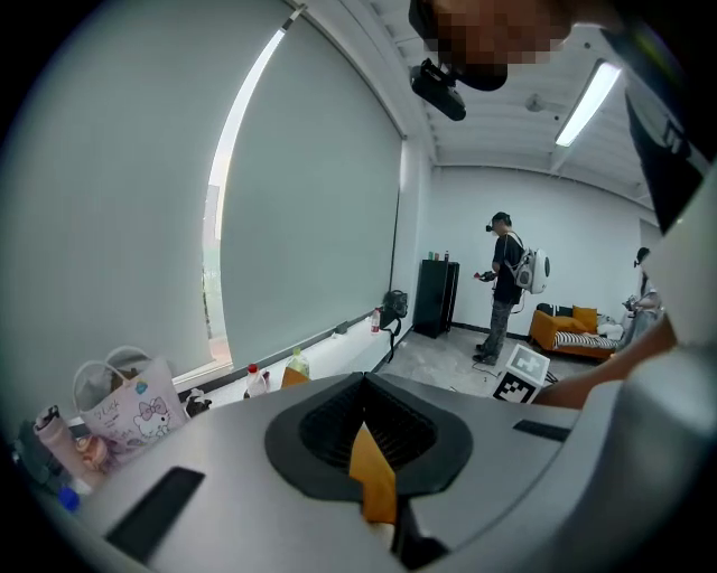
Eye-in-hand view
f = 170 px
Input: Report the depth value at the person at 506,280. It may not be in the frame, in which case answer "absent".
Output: 1.31 metres
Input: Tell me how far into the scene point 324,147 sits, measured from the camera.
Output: 0.77 metres
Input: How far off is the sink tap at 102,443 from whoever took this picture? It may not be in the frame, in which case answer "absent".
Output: absent
